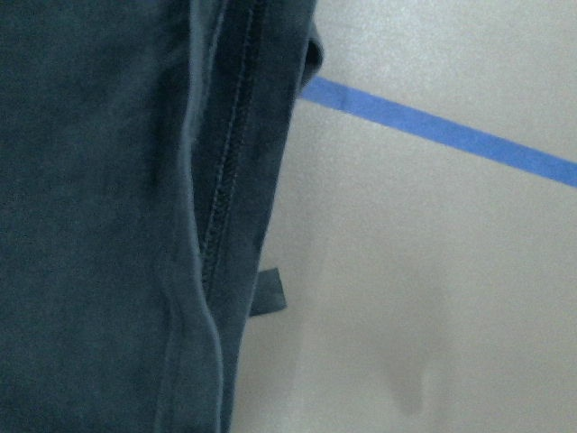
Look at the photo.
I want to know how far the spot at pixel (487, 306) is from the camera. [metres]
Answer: It's roughly 0.171 metres from the lens.
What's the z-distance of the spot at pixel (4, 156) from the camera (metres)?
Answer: Maybe 0.135 metres.
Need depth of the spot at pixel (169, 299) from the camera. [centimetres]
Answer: The camera is 14.2 centimetres from the spot at pixel (169, 299).
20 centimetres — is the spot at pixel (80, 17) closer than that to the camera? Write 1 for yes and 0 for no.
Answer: 1
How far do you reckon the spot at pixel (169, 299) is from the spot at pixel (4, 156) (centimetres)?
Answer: It's about 7.1 centimetres.
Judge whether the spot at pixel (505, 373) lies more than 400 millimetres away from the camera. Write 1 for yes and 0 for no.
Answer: 0
